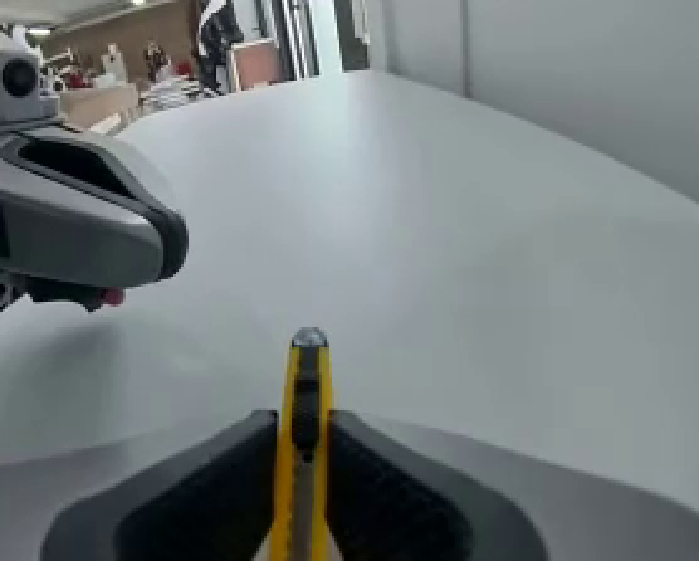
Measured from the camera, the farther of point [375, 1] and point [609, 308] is point [375, 1].
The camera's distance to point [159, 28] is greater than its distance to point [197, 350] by 149 in.
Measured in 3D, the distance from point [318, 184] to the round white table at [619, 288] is 9 in.
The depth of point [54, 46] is 140 in.
